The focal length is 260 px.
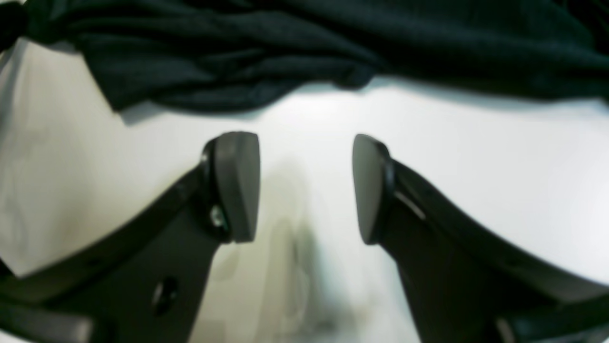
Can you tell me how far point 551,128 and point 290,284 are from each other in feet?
0.56

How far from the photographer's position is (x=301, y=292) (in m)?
0.15

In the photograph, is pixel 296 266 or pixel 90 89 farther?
pixel 90 89

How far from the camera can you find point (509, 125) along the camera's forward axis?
14.8 centimetres

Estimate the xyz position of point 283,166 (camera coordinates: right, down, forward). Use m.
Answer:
(-0.014, -0.003, 0.167)

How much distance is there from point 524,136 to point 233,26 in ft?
0.63

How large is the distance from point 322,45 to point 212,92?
82 millimetres

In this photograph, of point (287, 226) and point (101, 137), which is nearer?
point (287, 226)

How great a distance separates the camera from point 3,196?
20.7cm

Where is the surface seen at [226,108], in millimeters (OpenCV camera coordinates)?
(-55, -44, 181)

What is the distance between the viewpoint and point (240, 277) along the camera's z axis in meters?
0.16

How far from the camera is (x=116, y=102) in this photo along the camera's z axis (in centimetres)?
19.6

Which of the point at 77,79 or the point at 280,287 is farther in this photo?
the point at 77,79

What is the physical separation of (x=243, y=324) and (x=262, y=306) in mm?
15

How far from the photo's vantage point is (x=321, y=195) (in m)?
0.16

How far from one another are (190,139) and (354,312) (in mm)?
154

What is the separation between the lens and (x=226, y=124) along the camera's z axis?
18.3cm

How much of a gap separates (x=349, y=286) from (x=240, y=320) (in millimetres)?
67

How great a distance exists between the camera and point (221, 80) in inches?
7.13

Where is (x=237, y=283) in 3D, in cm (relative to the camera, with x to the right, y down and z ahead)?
(-4.1, 6.7, 15.7)

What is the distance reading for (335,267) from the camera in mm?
147
